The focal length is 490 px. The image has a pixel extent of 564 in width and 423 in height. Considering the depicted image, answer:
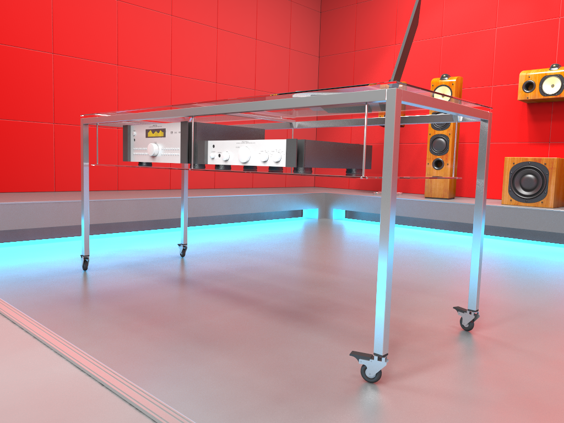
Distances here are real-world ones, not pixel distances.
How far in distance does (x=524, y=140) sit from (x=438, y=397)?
145 inches

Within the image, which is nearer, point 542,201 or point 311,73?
point 542,201

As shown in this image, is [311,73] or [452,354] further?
[311,73]

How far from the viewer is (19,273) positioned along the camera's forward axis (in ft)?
6.92

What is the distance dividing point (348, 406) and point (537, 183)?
3125mm

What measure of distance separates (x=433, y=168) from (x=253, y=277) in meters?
2.52

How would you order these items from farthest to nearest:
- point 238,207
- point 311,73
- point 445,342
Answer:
point 311,73, point 238,207, point 445,342

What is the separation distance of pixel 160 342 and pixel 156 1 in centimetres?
354

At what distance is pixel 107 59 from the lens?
3.83 meters

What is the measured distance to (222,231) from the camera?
3584mm

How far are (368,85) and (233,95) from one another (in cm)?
383

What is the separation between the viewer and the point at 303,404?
40.5 inches

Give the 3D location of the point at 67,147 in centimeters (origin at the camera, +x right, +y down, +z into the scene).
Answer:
(-161, -48, 366)

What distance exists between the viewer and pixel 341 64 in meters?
5.43

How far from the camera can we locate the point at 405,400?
1.06 m

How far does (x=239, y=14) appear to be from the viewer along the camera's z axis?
4741mm

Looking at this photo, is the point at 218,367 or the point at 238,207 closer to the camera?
the point at 218,367

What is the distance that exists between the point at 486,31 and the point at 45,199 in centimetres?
384

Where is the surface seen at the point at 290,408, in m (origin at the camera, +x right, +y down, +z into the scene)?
(0.02, 0.41, 1.01)

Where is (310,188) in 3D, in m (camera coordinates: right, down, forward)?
(0.32, -0.25, 5.35)

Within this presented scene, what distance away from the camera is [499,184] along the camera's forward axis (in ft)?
14.2

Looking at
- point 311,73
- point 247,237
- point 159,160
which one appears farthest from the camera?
point 311,73

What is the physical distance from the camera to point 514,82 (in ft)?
13.8
